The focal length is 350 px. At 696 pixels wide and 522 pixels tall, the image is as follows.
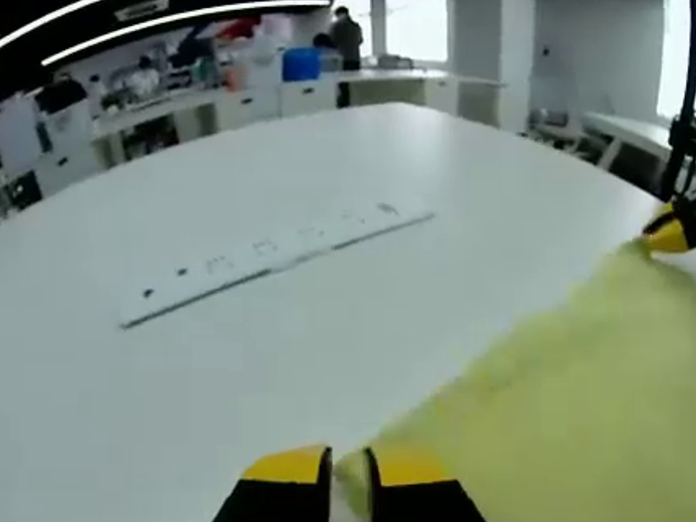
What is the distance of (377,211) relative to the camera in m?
0.337

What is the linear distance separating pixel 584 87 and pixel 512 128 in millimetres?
1163

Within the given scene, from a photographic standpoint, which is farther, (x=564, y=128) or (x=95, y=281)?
(x=564, y=128)

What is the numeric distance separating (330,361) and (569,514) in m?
0.152

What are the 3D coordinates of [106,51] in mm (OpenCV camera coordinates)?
(-3707, -3446, 3667)

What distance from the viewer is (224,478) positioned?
0.128 meters

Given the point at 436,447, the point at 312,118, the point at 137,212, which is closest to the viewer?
the point at 436,447

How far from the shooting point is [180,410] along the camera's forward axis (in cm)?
15.9

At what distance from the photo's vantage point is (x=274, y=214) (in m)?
0.344

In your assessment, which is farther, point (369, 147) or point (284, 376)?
point (369, 147)

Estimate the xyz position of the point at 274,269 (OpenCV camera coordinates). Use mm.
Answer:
(-57, 6, 263)

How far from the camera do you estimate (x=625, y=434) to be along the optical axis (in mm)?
125

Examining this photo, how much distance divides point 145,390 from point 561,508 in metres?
0.231

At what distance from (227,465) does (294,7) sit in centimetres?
643.1

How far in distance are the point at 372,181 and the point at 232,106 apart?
182.1 cm

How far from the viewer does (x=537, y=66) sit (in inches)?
133.55

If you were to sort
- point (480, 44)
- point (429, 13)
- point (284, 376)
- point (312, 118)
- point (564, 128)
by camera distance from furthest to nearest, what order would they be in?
point (429, 13)
point (480, 44)
point (564, 128)
point (312, 118)
point (284, 376)

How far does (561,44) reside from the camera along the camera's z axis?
298.5 cm

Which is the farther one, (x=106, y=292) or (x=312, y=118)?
(x=312, y=118)

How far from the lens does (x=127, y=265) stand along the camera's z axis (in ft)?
0.934

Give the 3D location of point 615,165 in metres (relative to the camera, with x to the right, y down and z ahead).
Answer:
(1.501, -0.596, 1.474)

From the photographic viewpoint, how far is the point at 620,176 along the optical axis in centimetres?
149.4

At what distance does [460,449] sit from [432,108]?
2855mm
